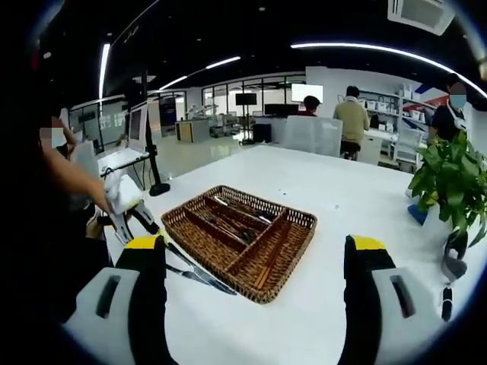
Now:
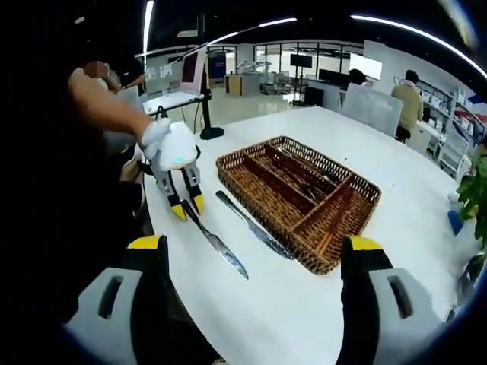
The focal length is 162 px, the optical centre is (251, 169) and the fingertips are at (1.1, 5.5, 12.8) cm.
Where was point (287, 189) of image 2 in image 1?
[222, 236]
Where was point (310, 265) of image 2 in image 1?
[250, 297]
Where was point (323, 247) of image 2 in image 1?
[262, 280]
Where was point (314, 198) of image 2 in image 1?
[249, 238]
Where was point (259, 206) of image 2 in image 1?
[198, 254]
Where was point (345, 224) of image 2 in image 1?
[283, 256]
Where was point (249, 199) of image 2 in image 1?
[190, 250]
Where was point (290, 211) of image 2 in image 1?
[229, 253]
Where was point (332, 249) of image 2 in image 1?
[272, 280]
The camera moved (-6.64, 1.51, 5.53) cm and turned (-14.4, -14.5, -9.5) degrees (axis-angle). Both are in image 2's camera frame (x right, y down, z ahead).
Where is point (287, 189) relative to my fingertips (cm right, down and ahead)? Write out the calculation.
In image 1: (222, 236)
Lens distortion: too large to triangulate
Depth ≈ 33.7 cm
Right of the camera = (x - centre x) * depth / focal length = (287 - 251) * 33.7 / 162 = 7.5 cm
Down from the camera = (y - centre y) * depth / focal length = (189 - 169) * 33.7 / 162 = 4.2 cm
Offset = (right, down, depth) - fingertips = (7.5, 4.2, 33.7) - (1.1, 5.5, 12.8) = (6.4, -1.3, 20.9) cm
Would the fingertips close on that exact spot? no
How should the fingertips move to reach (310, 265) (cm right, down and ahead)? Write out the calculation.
In image 1: (250, 297)
Lens distortion: too large to triangulate
Depth ≈ 21.6 cm
Right of the camera ≈ 9.4 cm
Down from the camera ≈ 15.5 cm
Offset = (right, down, depth) - fingertips = (9.4, 15.5, 21.6) - (1.1, 5.5, 12.8) = (8.3, 10.0, 8.8) cm
Would the fingertips close on that exact spot? no
